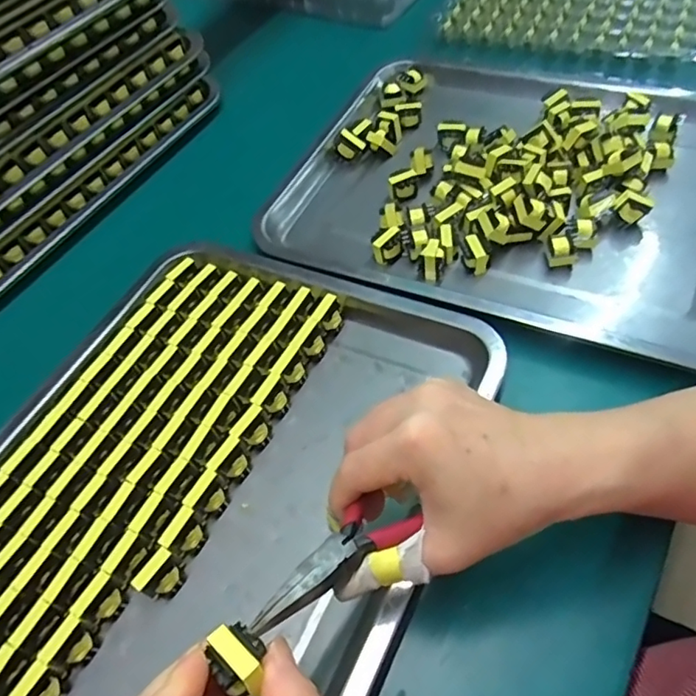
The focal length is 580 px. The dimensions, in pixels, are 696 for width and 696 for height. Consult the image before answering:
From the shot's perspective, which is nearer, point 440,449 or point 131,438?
point 440,449

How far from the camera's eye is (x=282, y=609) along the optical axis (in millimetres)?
223

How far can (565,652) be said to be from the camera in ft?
0.918

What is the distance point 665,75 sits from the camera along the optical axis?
1.776 feet

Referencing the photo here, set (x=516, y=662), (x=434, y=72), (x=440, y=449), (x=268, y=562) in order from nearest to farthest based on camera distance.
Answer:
(x=440, y=449), (x=516, y=662), (x=268, y=562), (x=434, y=72)

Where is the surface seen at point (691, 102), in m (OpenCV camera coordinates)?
(0.295, -0.211, 0.487)

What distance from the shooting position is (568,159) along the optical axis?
463 millimetres

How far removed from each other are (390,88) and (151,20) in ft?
0.756

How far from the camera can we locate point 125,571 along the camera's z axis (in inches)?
12.95

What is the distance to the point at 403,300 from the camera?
0.410 m

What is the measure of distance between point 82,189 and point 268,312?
25.0 cm

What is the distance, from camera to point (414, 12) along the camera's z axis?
63.7 cm

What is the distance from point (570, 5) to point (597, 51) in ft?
0.296

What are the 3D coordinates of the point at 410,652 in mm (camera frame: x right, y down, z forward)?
(32, 157, 293)

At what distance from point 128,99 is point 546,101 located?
0.383 metres

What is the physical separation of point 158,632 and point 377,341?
0.224 metres

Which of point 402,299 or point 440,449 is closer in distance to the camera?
point 440,449

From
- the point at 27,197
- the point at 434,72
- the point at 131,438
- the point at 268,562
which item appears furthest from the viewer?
the point at 434,72

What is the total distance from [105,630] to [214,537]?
75 millimetres

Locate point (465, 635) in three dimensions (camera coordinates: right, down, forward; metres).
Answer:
(0.061, 0.148, 0.293)

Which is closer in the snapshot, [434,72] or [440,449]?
[440,449]

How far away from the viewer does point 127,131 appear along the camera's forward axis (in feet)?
1.861

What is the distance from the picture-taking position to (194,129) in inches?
24.31
